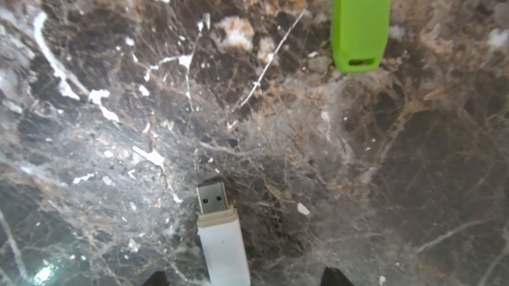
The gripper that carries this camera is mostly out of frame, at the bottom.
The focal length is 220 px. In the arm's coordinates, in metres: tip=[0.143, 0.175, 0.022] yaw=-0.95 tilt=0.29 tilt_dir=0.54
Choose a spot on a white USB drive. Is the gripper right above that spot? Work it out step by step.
White USB drive: at (223, 250)
Spot straight below the gripper: (246, 270)
Gap right in the image ≈ -0.011 m
Gap up in the image ≈ 0.010 m
Image right, in the arm's axes = (cos(yaw), sin(yaw)) = (cos(-0.95), sin(-0.95)) = (0.582, -0.813)
Image up, in the arm's axes = (-sin(yaw), cos(yaw)) = (0.813, 0.582)
Move = gap right * image right + gap up * image up = -0.011 * (0.582, -0.813) + 0.010 * (0.813, 0.582) = (0.002, 0.015) m
New position = tip + move = (0.143, 0.175) + (0.002, 0.015) = (0.145, 0.190) m
Distance to move = sqrt(0.002^2 + 0.015^2) = 0.015 m
Lined up (within 0.02 m)? 0.015 < 0.02, so yes
